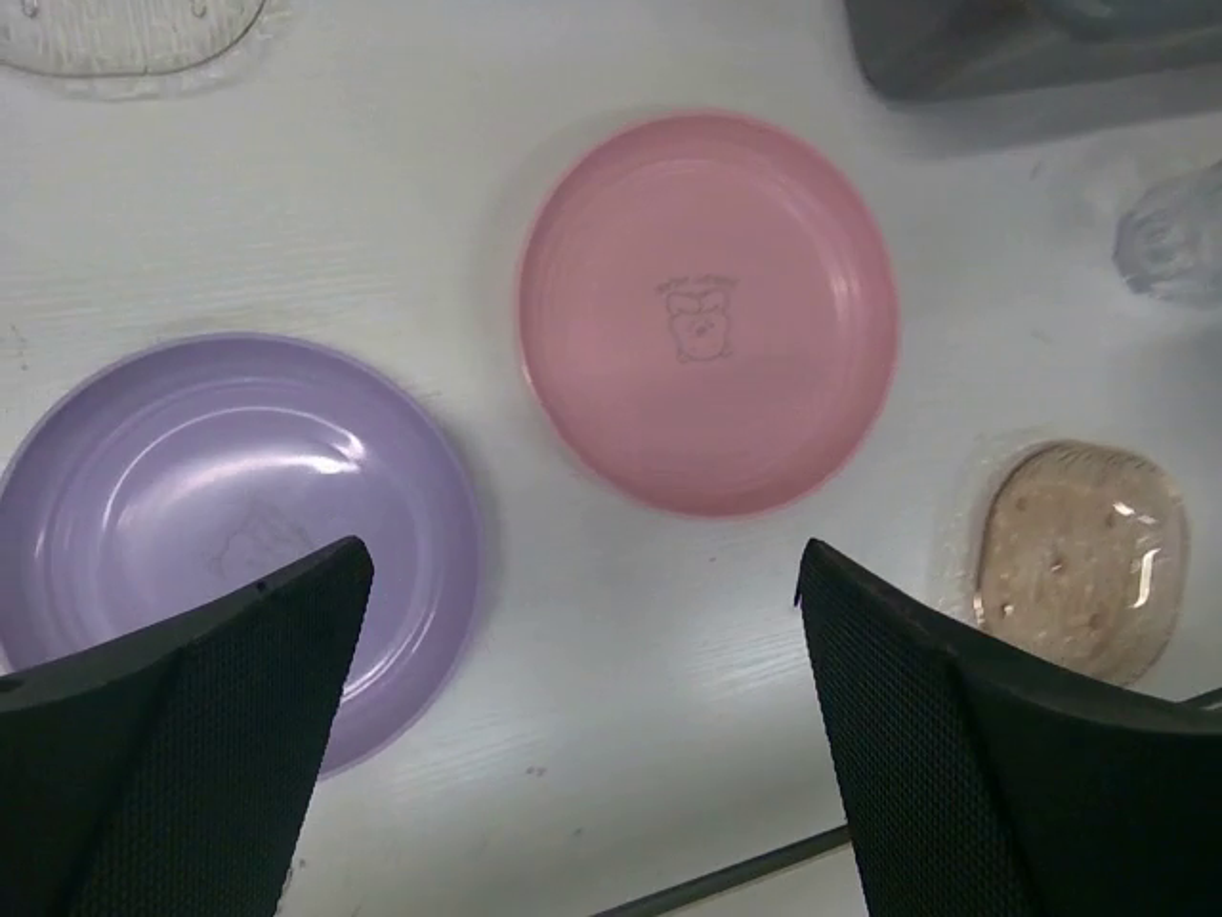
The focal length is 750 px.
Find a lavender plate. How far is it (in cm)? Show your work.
Location: (210, 459)
Edge pixels: (16, 456), (475, 612)
Span in the image = √((475 − 16)² + (612 − 456)²) = 485 px
Physical span ≈ 19.7 cm
Distance = focal length × physical span / span in the image = 750 × 19.7 / 485 = 30.5 cm
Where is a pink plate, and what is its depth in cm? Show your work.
Location: (711, 314)
Edge pixels: (708, 115), (708, 514)
Span in the image = 514 − 115 = 399 px
Physical span ≈ 19.8 cm
Distance = focal length × physical span / span in the image = 750 × 19.8 / 399 = 37.2 cm
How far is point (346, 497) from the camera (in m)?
0.347
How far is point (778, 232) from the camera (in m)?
0.395
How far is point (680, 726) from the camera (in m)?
0.391
